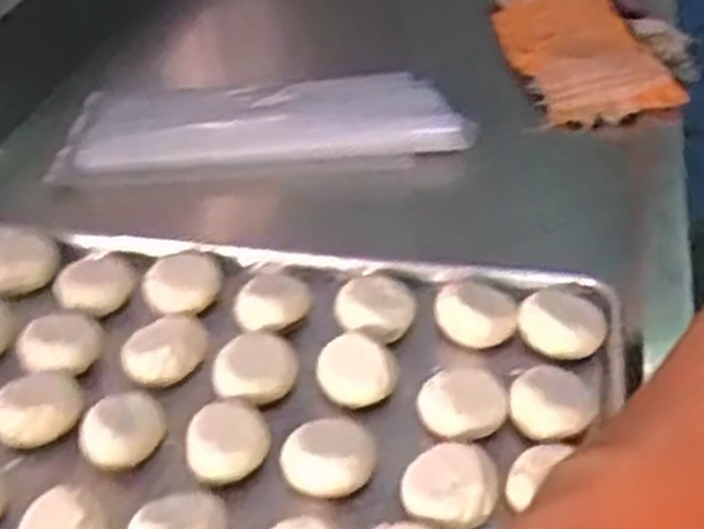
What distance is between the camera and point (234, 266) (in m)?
0.82

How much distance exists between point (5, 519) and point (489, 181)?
0.55 metres

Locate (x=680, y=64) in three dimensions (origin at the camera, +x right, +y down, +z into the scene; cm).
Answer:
(35.7, -21.8, 109.0)

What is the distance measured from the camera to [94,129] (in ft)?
3.33

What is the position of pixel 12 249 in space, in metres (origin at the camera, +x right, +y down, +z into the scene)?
(-0.283, -0.012, 0.825)

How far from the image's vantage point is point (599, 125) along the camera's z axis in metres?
1.05

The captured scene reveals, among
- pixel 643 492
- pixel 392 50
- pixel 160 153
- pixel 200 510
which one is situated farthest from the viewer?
pixel 392 50

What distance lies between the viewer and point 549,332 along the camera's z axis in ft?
2.37

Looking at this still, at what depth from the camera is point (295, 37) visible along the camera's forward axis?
1.78 meters

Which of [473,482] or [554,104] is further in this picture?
[554,104]

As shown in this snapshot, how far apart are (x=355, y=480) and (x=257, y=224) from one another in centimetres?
38.7

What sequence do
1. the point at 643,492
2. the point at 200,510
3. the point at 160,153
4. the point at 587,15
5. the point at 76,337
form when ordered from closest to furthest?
the point at 643,492 < the point at 200,510 < the point at 76,337 < the point at 160,153 < the point at 587,15

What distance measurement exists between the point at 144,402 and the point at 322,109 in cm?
44.1

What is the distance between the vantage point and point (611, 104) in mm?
1057

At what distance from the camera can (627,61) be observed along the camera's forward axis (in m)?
1.08

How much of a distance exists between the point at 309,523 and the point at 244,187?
0.45 metres

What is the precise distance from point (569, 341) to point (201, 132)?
0.46 metres

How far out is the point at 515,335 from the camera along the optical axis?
2.443ft

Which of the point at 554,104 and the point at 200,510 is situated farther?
the point at 554,104

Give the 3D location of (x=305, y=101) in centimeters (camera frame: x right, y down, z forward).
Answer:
(-4.9, -17.2, 105.1)

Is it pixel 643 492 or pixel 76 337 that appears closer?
pixel 643 492

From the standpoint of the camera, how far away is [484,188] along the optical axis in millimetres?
979

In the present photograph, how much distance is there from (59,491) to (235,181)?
1.381ft
